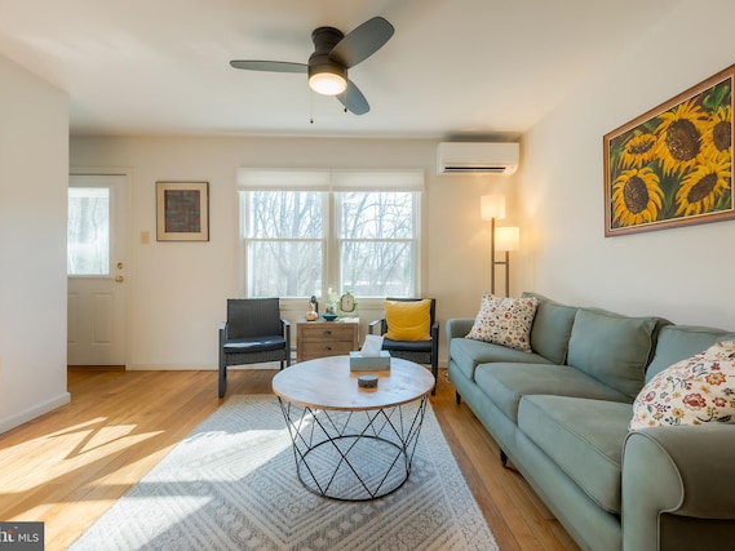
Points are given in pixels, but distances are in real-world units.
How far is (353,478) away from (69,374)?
3.49 m

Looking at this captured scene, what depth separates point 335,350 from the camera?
3.44m

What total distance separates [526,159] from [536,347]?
84.1 inches

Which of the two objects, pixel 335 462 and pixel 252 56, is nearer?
pixel 335 462

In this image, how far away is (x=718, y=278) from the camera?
1735mm

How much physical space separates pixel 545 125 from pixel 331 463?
11.1 feet

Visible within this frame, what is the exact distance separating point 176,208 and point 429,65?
2968mm

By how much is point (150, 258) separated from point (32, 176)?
1363 mm

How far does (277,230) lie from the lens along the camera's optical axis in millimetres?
4041

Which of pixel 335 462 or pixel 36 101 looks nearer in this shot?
pixel 335 462

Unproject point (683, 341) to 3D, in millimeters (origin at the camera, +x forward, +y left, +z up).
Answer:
(1561, -1373, -286)

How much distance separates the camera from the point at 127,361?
3.90 m

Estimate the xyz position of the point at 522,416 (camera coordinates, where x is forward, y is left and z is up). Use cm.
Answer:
(172, -74, -67)

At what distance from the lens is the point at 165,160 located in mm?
3924

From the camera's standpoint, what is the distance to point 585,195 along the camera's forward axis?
2.81 meters

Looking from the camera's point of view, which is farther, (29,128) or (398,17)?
(29,128)

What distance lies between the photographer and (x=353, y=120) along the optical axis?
11.4ft

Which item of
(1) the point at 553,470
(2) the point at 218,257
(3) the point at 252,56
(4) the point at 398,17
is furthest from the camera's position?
(2) the point at 218,257

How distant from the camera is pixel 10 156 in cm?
252

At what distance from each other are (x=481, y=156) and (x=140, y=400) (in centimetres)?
391

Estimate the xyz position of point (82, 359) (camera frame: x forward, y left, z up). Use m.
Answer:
(3.95, 3.12, -0.92)

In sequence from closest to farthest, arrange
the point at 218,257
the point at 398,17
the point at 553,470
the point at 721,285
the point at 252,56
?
the point at 553,470, the point at 721,285, the point at 398,17, the point at 252,56, the point at 218,257

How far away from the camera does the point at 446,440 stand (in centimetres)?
235
